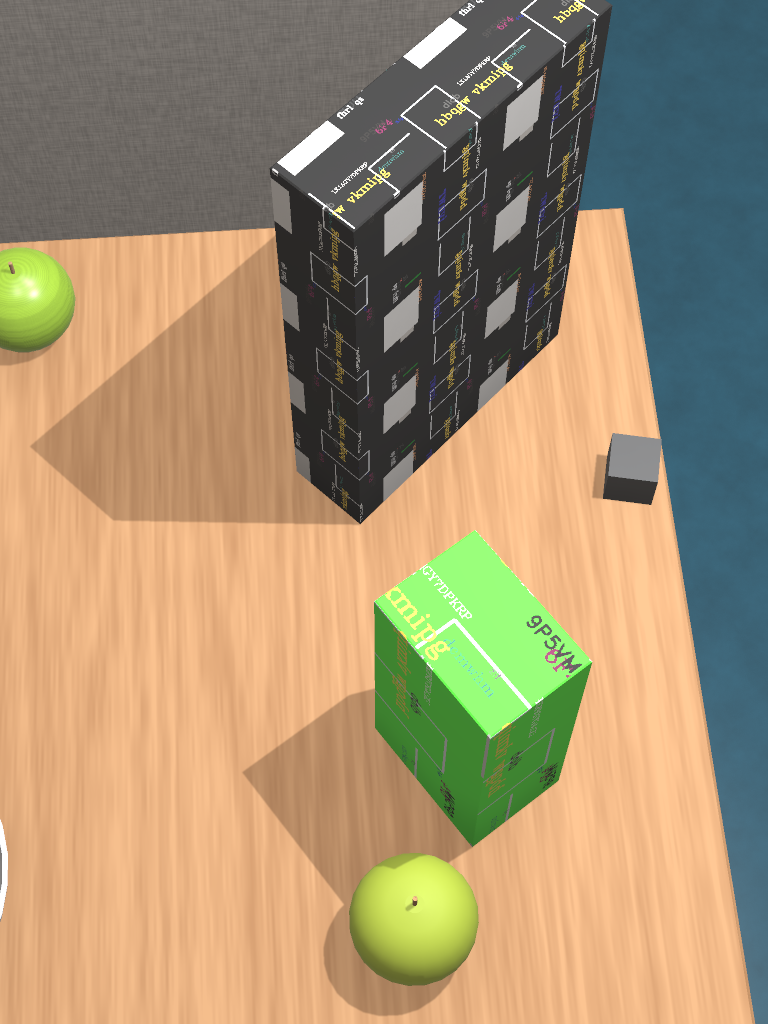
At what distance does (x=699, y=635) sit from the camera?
2.07 meters

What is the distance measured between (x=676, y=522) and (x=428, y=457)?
1093 millimetres

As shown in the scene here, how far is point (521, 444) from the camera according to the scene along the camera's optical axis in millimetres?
1098

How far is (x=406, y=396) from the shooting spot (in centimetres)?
99.3

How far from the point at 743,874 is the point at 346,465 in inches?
43.12

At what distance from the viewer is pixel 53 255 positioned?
1162mm

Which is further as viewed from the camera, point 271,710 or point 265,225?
point 265,225

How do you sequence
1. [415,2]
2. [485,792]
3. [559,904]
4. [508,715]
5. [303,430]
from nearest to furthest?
[508,715] → [485,792] → [559,904] → [303,430] → [415,2]

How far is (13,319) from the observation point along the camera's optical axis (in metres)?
1.08

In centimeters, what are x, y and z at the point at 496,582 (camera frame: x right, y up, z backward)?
(5.5, -3.4, -85.7)

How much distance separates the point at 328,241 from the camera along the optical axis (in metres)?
0.83

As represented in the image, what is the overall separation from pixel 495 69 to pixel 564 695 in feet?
0.99

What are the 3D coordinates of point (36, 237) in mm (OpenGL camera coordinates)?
(-346, 273, -1756)

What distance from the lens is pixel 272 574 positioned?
1057mm

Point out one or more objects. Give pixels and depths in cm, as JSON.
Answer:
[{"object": "box", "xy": [432, 237], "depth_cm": 87.8}]

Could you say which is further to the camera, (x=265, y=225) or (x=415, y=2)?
(x=265, y=225)

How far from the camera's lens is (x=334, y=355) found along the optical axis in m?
0.92

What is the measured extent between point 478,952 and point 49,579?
33.5 cm
